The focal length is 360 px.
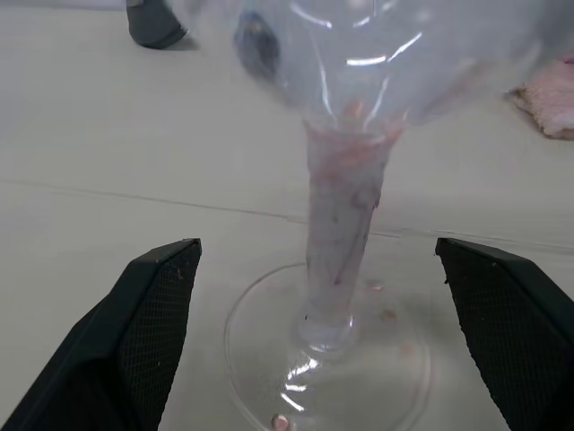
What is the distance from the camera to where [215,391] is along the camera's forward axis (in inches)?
4.49

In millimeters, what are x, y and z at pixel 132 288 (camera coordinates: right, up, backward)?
(-28, -14, -67)

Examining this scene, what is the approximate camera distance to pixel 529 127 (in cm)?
25.4

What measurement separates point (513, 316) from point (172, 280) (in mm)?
71

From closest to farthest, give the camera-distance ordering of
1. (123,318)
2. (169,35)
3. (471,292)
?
(123,318) < (471,292) < (169,35)

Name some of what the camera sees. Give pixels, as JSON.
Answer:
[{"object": "wine glass", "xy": [345, 261]}]

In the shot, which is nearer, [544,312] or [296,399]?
[544,312]

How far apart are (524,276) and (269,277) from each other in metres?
0.095

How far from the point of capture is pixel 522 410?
6.8 centimetres

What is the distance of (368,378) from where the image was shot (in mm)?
119

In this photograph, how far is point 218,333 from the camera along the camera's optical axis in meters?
0.130

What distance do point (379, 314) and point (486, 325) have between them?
57 millimetres

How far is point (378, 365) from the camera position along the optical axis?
0.396ft

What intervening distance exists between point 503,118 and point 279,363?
248 mm

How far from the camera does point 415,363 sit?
12.1 cm

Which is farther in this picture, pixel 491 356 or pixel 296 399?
pixel 296 399

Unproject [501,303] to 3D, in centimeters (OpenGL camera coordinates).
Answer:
(4.6, -1.8, -7.4)

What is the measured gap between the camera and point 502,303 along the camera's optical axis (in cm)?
7.3
